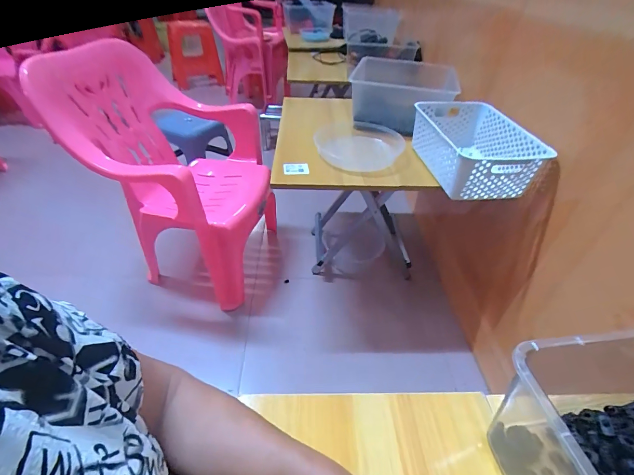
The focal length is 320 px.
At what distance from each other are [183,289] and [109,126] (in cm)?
58.3

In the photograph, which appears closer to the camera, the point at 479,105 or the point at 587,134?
the point at 587,134

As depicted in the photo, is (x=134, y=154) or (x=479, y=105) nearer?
(x=479, y=105)

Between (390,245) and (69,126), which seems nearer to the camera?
(69,126)

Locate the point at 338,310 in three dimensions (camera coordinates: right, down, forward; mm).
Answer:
(74, 250, 1097)

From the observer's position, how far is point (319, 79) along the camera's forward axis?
1.593 metres

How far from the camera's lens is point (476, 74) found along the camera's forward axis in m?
1.009

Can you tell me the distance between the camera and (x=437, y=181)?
2.406 ft

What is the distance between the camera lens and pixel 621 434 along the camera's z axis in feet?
1.093

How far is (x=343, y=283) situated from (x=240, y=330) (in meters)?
0.397

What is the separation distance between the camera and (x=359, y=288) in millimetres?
1176

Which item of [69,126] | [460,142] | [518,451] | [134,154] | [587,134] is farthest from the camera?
[134,154]

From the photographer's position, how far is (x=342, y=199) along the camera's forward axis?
1.220m

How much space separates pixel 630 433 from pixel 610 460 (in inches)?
1.60

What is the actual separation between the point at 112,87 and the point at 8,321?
41.09 inches

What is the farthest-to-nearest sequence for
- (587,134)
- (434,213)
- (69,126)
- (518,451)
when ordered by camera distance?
(434,213)
(69,126)
(587,134)
(518,451)

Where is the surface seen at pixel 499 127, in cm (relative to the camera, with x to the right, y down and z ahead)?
(44.4, -26.8, 78.1)

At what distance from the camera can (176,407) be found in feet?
1.003

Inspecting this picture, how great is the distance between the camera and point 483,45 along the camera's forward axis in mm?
931

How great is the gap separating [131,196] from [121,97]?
32.5cm

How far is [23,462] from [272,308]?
96.8 cm

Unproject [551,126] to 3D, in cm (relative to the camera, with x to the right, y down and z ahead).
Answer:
(59.9, -28.4, 82.3)

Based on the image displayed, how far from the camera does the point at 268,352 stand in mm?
993
